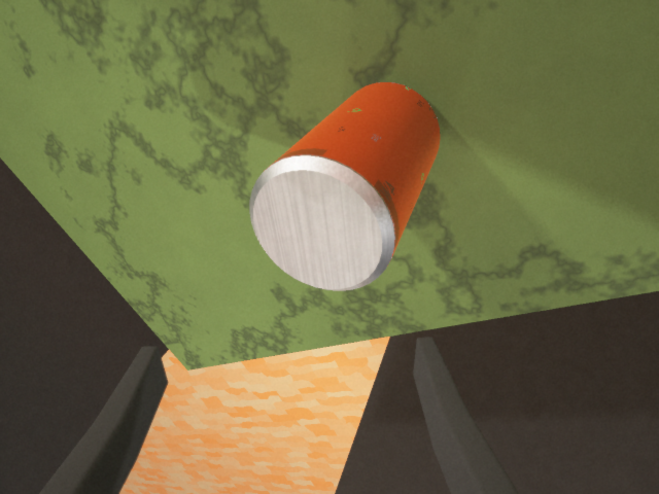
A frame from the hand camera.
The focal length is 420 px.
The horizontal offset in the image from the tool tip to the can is 0.019 metres right.
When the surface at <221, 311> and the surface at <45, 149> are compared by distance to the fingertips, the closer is the surface at <221, 311>.
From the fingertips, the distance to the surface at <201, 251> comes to 0.307 metres.
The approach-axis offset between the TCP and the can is 0.066 metres.
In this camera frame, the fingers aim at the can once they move up.
